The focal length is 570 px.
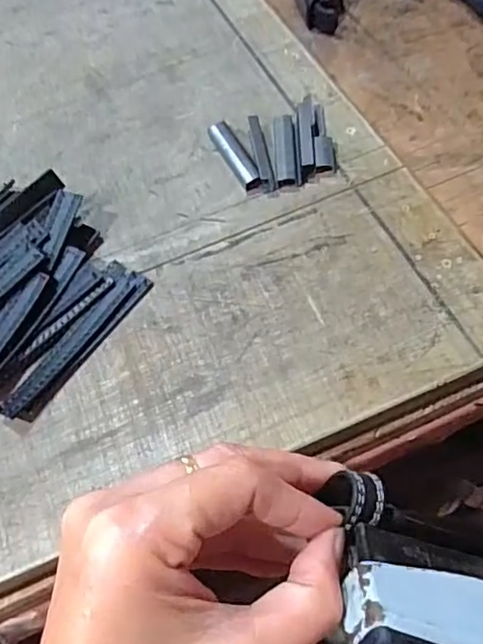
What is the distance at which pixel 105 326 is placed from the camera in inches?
11.58

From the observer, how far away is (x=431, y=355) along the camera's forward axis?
0.277 metres

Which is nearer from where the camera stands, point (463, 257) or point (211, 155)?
point (463, 257)

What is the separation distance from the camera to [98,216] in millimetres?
335

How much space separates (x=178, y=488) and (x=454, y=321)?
7.06 inches

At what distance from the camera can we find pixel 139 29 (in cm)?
42.9

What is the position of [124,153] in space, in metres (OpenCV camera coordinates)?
(-0.074, -0.106, 0.362)

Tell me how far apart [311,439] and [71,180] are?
0.217 m

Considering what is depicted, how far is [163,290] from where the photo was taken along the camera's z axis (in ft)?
1.003

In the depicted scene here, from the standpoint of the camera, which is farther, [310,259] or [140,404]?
[310,259]

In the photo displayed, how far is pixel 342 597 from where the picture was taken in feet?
0.595

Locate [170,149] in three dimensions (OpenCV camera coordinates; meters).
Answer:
(-0.044, -0.108, 0.359)

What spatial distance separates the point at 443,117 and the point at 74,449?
31.8 cm

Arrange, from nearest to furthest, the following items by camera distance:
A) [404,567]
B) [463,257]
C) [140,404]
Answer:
1. [404,567]
2. [140,404]
3. [463,257]

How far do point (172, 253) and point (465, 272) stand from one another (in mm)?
156

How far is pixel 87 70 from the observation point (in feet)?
1.338

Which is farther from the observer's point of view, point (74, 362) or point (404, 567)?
point (74, 362)

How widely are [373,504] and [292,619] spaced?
0.051m

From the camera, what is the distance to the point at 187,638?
6.21 inches

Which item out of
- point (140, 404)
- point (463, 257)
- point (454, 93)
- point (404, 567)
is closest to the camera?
point (404, 567)

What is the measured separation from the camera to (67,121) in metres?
0.382

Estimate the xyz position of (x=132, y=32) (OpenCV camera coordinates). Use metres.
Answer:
(-0.081, -0.214, 0.427)

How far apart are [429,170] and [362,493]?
0.800ft
